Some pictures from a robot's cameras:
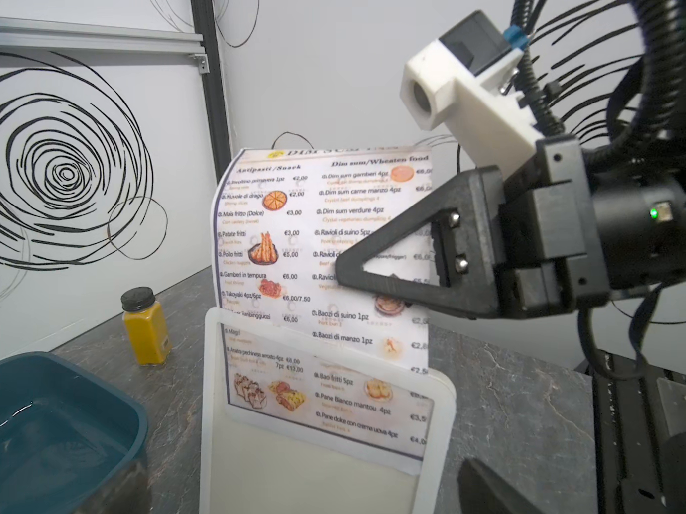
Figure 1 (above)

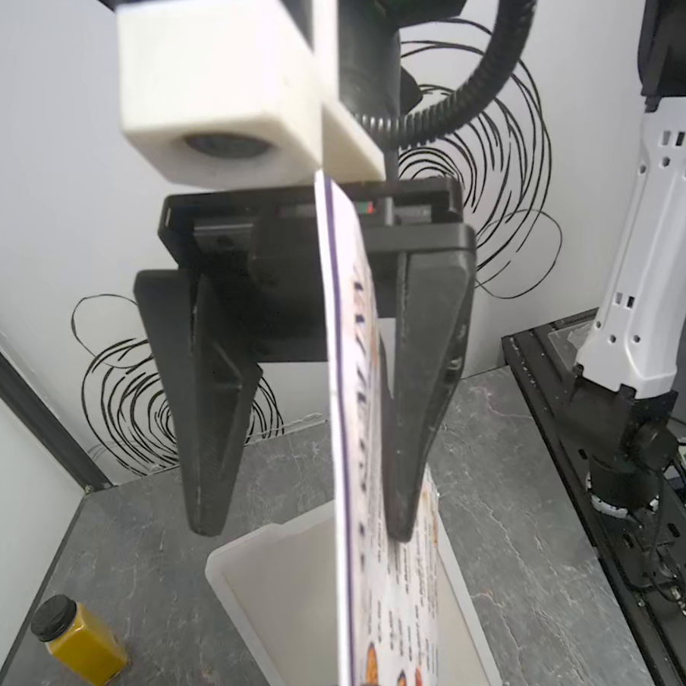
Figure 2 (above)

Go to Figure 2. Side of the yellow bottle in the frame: left.
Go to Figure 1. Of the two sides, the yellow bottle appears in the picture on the left.
